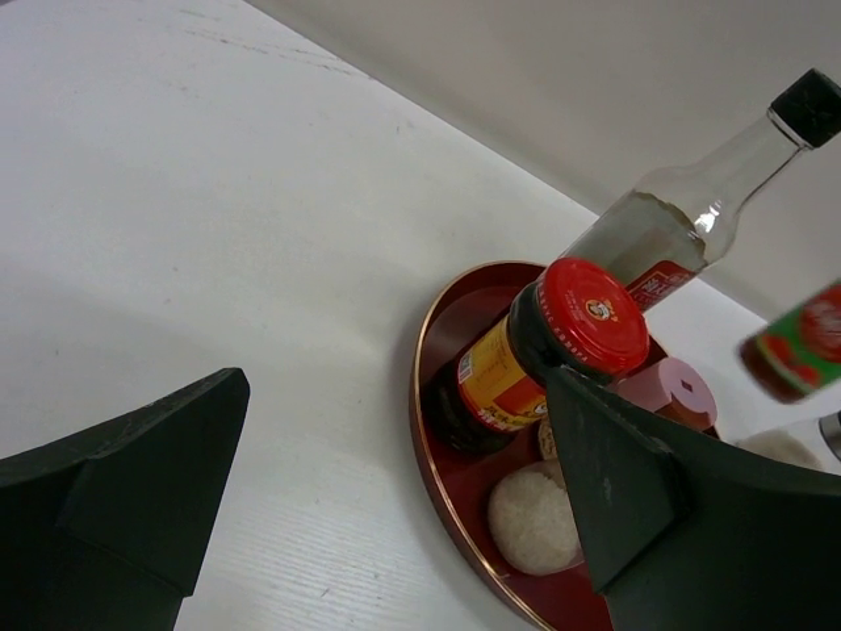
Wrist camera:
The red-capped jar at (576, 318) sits 0.13 m from the gripper's fingertips.
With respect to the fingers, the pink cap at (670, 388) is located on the right.
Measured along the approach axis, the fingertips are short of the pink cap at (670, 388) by 0.08 m.
